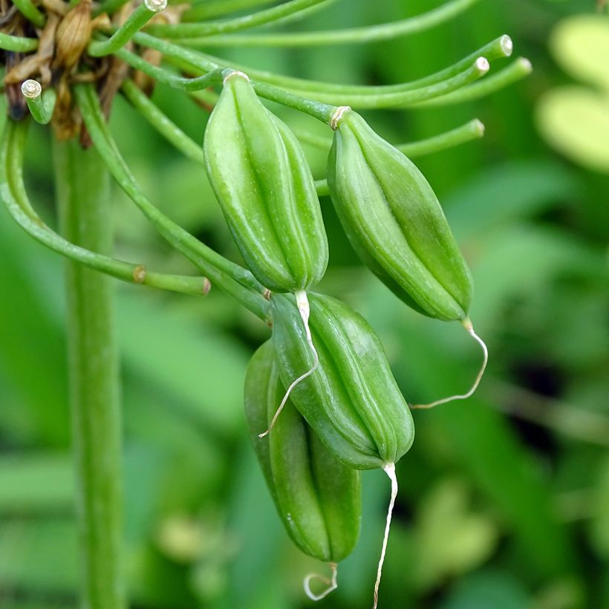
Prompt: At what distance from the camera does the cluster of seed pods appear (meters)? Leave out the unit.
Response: 0.207

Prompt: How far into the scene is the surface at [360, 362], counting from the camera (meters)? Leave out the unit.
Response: 0.205

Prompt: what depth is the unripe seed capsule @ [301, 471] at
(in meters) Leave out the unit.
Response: 0.220

